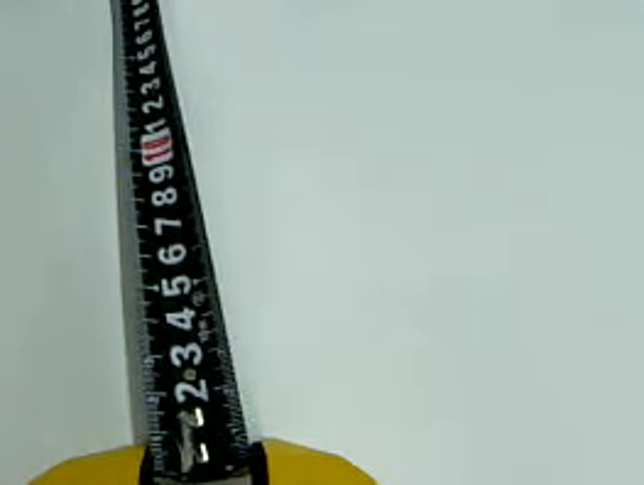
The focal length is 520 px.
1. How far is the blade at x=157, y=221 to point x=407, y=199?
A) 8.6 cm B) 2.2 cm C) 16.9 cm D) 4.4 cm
A
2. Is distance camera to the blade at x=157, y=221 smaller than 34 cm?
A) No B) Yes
B
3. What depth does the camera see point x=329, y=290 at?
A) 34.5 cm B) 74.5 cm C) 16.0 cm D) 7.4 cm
C
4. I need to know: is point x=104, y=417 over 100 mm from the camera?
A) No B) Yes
B
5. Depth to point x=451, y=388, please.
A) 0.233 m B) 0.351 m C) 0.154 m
C
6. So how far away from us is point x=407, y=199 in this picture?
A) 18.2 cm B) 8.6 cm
A
